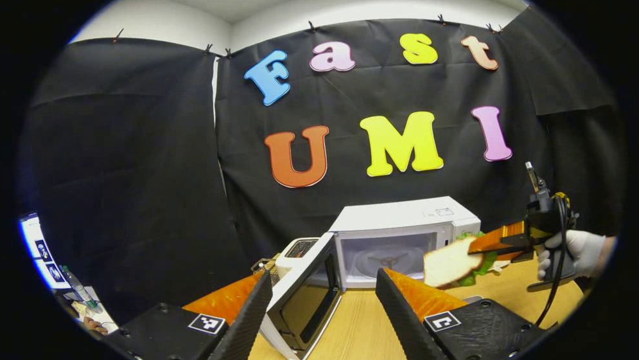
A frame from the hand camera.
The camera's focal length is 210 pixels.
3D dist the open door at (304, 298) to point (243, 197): 0.72 meters
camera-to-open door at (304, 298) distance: 0.33 meters
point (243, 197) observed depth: 0.94 meters
